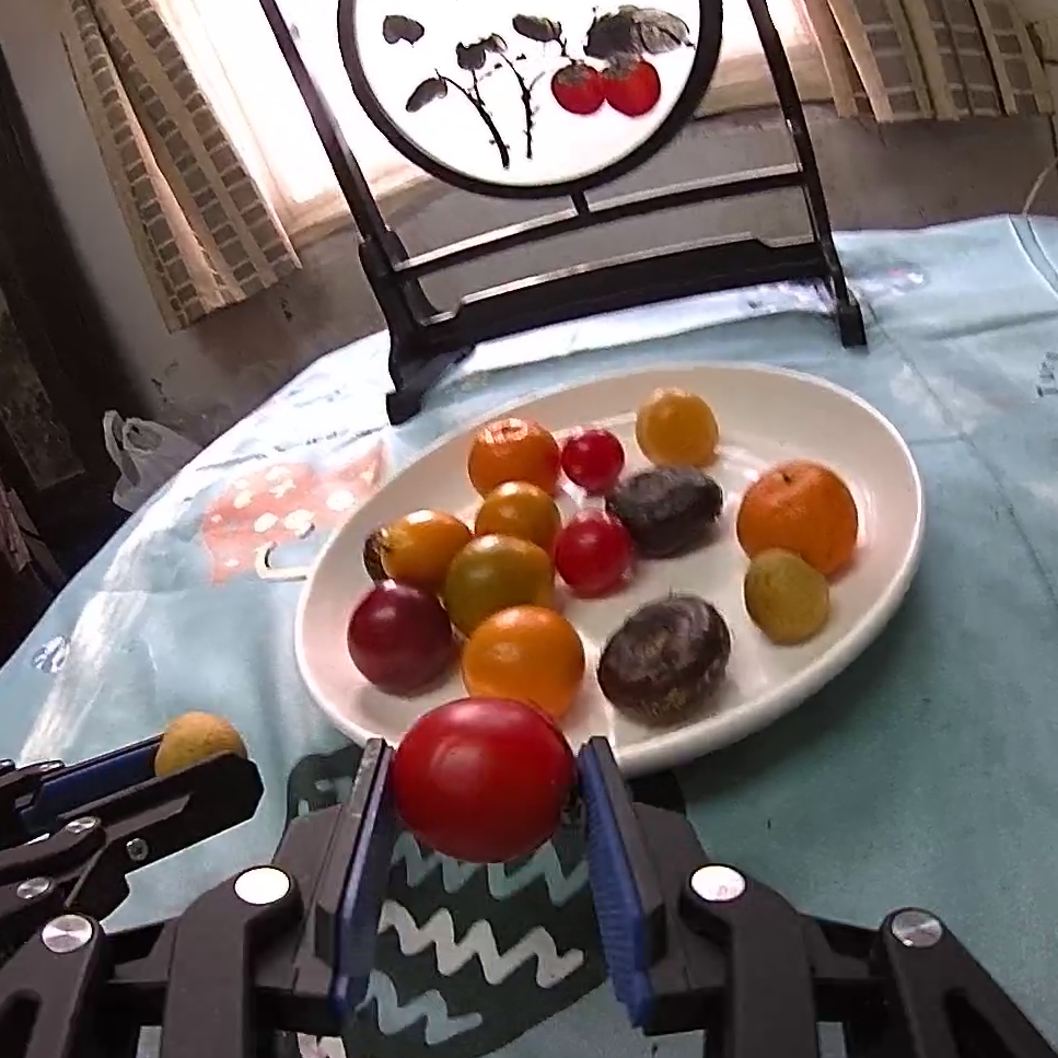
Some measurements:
> depth from camera for the red tomato
Measure in m.
0.105 meters
> I'm about to grab the red tomato. How wide is it (m)?
0.031 meters
> How far is the dark wooden screen from where the picture was taken (m)?
0.365 meters
